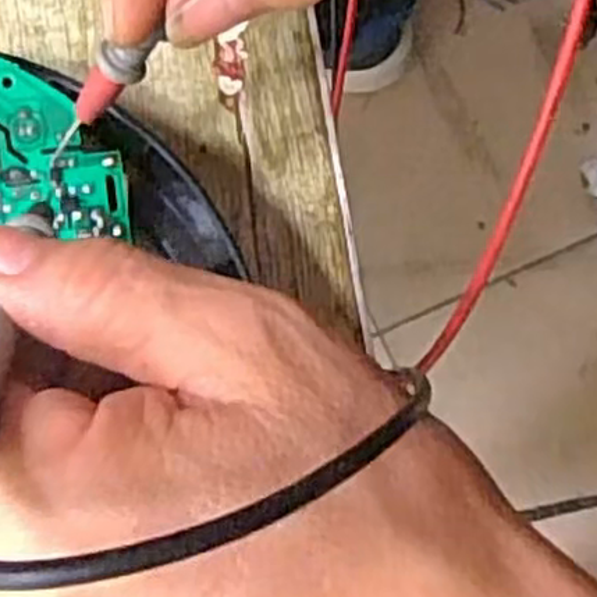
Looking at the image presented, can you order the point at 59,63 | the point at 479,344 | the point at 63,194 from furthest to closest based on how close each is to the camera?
the point at 479,344 → the point at 59,63 → the point at 63,194

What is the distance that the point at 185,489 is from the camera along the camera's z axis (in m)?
0.15

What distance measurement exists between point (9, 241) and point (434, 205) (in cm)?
64.7

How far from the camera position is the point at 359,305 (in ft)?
1.01

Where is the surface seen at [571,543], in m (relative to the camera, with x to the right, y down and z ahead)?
(0.203, 0.181, 0.797)

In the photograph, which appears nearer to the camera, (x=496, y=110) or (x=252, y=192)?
(x=252, y=192)

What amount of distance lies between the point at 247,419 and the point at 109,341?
3.2 centimetres

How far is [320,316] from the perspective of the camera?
308mm

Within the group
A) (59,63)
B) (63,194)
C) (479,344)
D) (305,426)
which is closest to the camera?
(305,426)

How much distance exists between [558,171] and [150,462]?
726 mm

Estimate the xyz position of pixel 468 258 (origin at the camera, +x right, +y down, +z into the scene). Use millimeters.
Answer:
(137, -36, 804)

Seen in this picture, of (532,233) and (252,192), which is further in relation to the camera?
(532,233)

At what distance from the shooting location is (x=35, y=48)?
0.30 metres

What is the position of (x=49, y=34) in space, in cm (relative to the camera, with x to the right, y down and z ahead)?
(-8.4, -8.9, 30.3)

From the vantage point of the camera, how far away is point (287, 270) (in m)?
0.31

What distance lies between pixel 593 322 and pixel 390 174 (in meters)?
0.20

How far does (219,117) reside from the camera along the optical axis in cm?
30.7

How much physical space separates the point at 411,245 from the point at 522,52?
198mm

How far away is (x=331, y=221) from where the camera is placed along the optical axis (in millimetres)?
308

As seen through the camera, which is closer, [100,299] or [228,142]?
[100,299]

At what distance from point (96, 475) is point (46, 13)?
0.20m

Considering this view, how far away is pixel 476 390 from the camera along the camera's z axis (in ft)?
2.55

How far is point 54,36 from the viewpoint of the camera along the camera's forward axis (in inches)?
11.92
